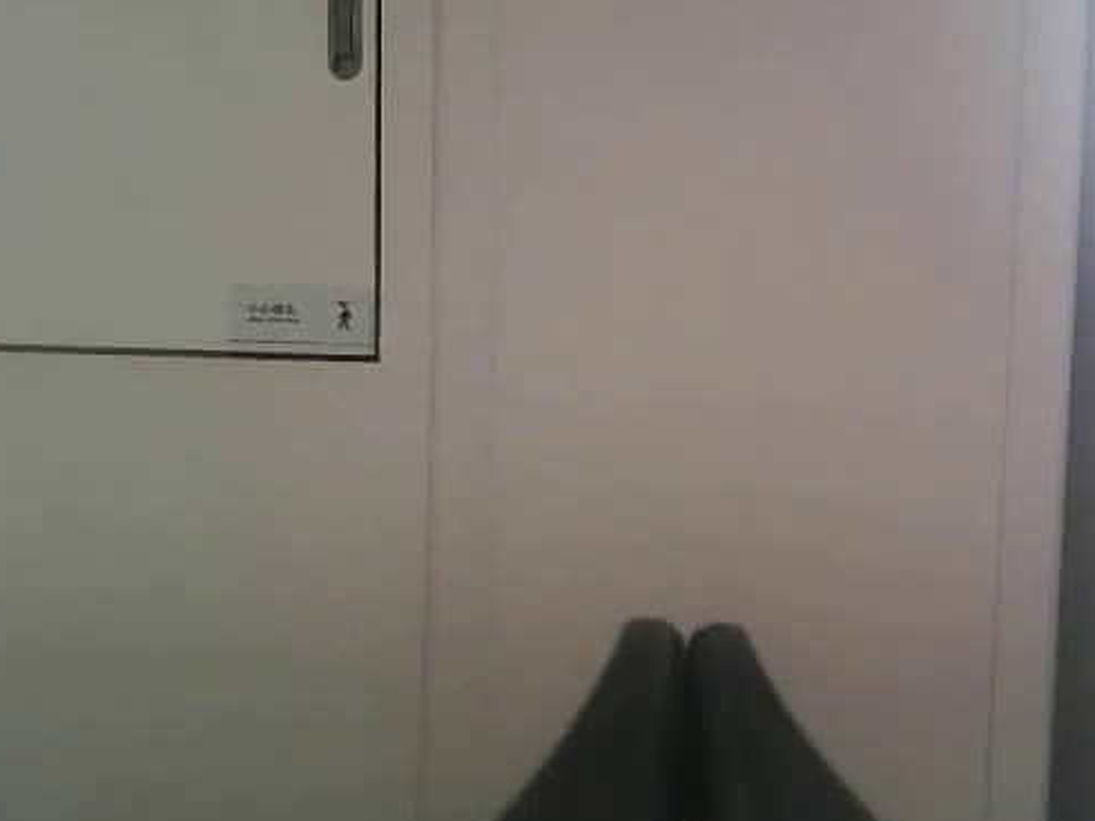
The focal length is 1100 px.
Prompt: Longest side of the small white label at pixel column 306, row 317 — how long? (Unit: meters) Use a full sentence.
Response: The overall length of the small white label at pixel column 306, row 317 works out to 0.138 meters.

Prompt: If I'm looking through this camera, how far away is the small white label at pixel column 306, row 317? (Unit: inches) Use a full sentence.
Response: Looking through the camera, the small white label at pixel column 306, row 317 is about 43.3 inches away.

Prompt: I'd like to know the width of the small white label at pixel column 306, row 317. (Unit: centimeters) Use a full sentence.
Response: The width of the small white label at pixel column 306, row 317 is 6.4 centimeters.

